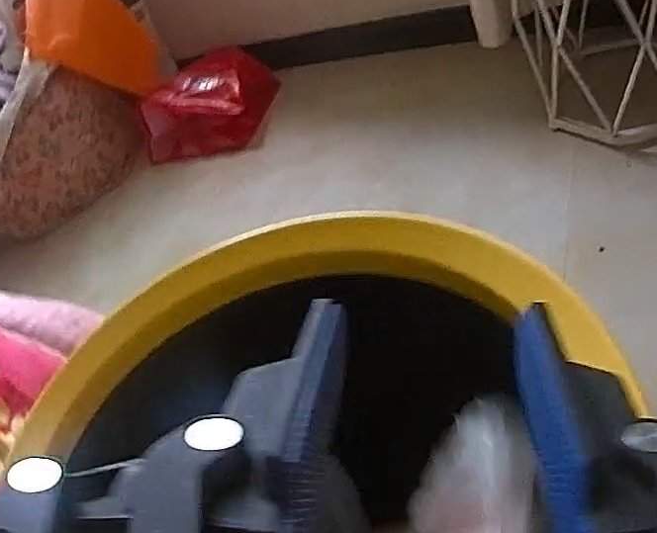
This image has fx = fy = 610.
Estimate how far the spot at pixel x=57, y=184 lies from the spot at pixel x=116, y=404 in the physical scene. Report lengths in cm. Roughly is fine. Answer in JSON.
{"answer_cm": 132}
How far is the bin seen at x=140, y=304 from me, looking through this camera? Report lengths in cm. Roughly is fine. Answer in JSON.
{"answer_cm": 30}
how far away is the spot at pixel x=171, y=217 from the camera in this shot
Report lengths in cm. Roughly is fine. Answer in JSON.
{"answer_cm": 134}
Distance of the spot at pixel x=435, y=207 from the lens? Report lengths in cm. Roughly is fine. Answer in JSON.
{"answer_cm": 103}
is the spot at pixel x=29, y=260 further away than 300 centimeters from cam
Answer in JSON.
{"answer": false}
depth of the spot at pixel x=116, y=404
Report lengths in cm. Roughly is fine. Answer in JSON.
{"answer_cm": 29}
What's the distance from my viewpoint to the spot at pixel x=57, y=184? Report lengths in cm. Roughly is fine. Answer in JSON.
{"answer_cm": 144}
